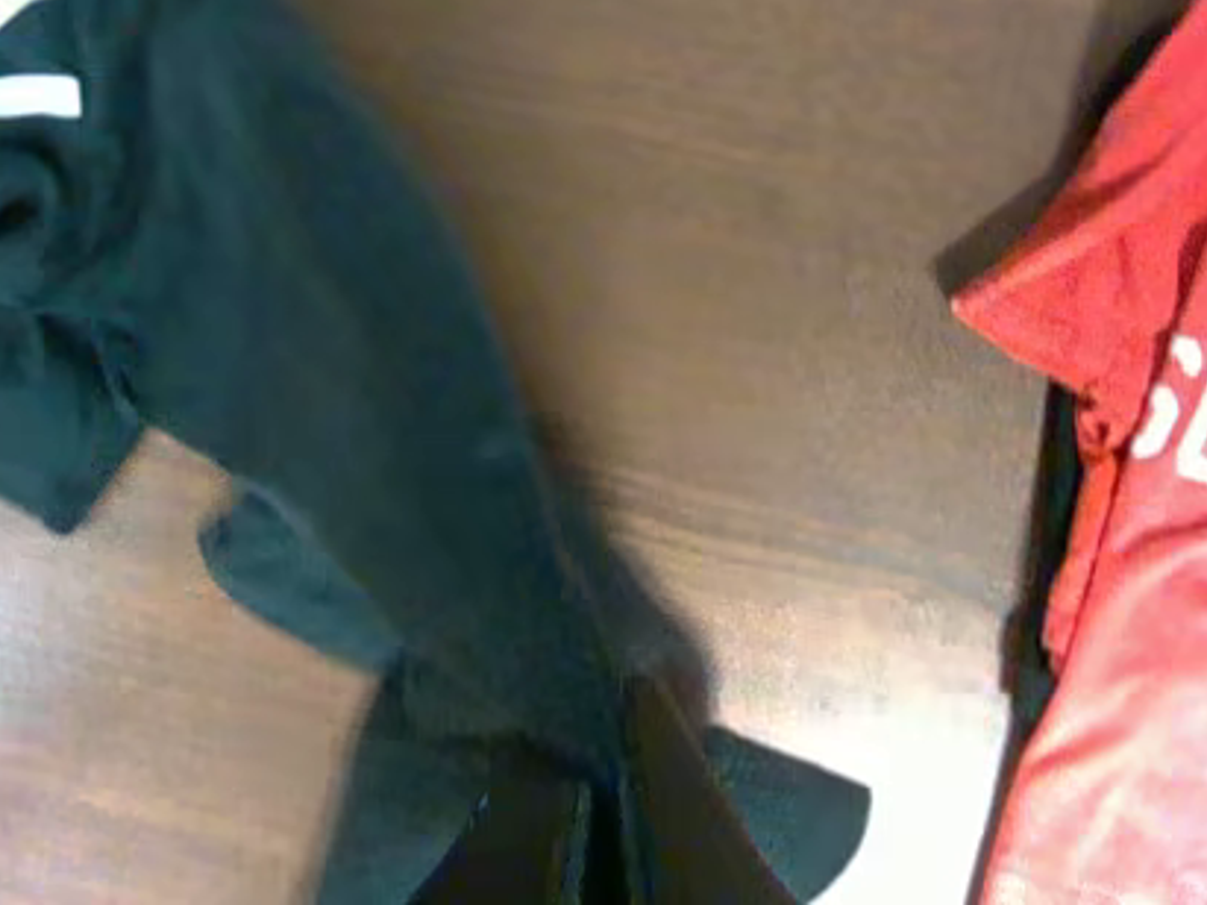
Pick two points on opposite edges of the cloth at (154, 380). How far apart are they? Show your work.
Physical size ≈ 23.2 cm
Opposite edges: (22, 507), (392, 154)
Apparent size = √((392 - 22)² + (507 - 154)²) = 511 px
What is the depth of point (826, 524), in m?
0.422
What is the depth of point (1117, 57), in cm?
42.5
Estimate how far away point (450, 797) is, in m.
0.416
